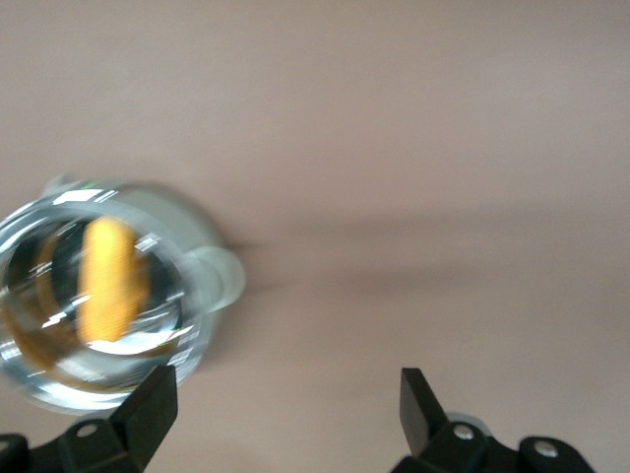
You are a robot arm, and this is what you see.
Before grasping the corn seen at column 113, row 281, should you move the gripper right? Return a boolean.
False

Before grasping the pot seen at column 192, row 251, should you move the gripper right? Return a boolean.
False

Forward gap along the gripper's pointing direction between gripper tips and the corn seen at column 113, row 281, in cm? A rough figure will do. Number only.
28

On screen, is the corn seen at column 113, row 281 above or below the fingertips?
Above

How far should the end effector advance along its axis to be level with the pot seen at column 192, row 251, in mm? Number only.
269

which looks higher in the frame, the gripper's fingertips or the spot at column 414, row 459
The gripper's fingertips

